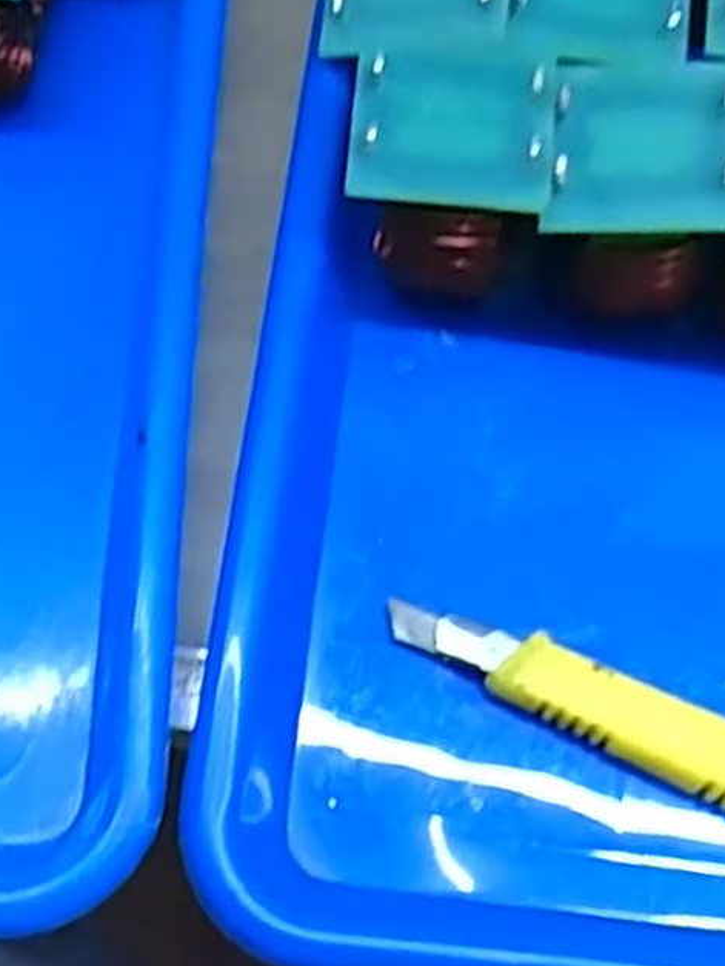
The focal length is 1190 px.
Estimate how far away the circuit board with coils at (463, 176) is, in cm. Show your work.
Endpoints: (446, 49), (446, 300)
Real span ≈ 6.2 cm
Apparent span = 300 - 49 = 251 px
Depth = focal length · real span / apparent span = 1190 · 6.2 / 251 = 29.4 cm
